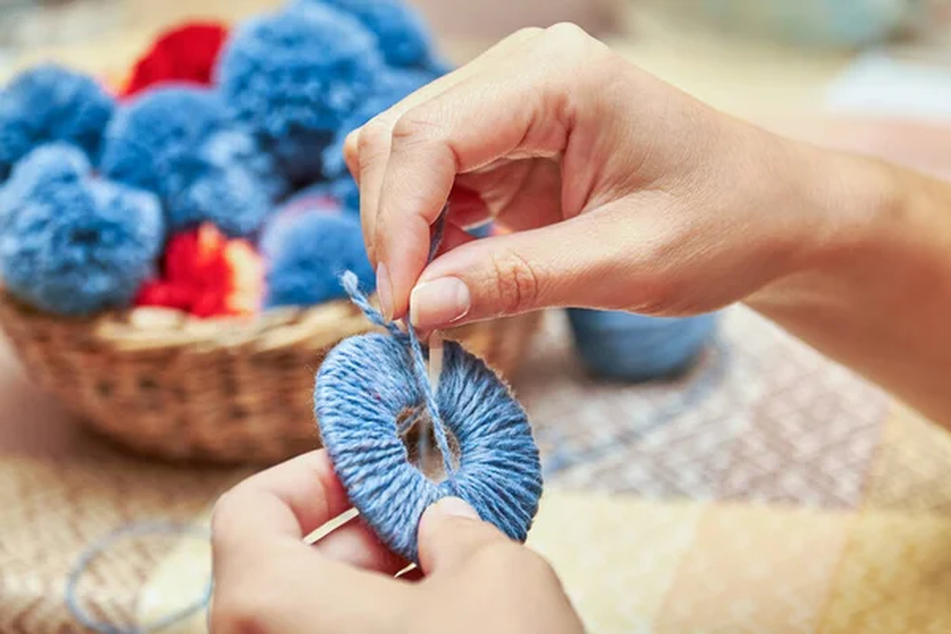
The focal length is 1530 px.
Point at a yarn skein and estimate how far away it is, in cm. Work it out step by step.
Position in the image: (450, 408)
Edges: (330, 354), (530, 525)
Size in pixels = sqrt((530 - 330)^2 + (525 - 354)^2) = 263 px
True size: about 6.1 cm
Distance = focal length * true size / size in pixels = 1530 * 6.1 / 263 = 35.5 cm
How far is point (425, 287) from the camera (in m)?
0.359
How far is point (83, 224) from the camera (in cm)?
50.3
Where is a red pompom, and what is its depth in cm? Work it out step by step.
Position in the image: (208, 276)
Edges: (143, 286), (263, 273)
Size in pixels = sqrt((263 - 143)^2 + (286 - 273)^2) = 121 px
True size: about 4.2 cm
Distance = focal length * true size / size in pixels = 1530 * 4.2 / 121 = 53.1 cm
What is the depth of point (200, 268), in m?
0.532
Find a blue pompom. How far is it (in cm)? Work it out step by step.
Position in the image: (192, 160)
Edges: (118, 113), (270, 210)
Size in pixels = sqrt((270 - 118)^2 + (210 - 113)^2) = 180 px
True size: about 6.5 cm
Distance = focal length * true size / size in pixels = 1530 * 6.5 / 180 = 55.2 cm
